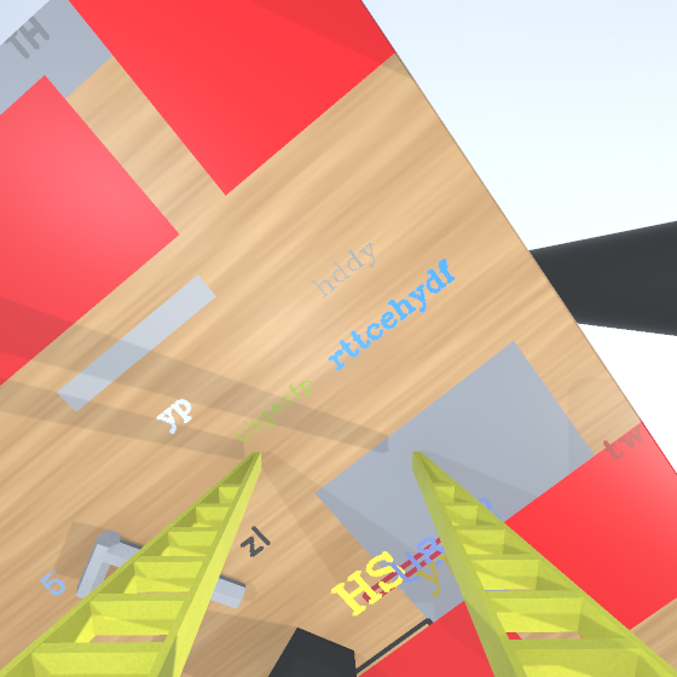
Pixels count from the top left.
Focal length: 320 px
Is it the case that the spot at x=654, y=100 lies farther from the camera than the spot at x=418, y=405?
Yes.
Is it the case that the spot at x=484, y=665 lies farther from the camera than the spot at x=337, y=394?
Yes.
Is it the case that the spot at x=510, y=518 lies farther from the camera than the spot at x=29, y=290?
Yes.
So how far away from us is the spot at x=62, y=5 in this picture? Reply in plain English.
Measured from the camera, the spot at x=62, y=5 is 11.7 cm away.
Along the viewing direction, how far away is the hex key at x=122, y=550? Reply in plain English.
Measured from the camera, the hex key at x=122, y=550 is 14.1 cm away.
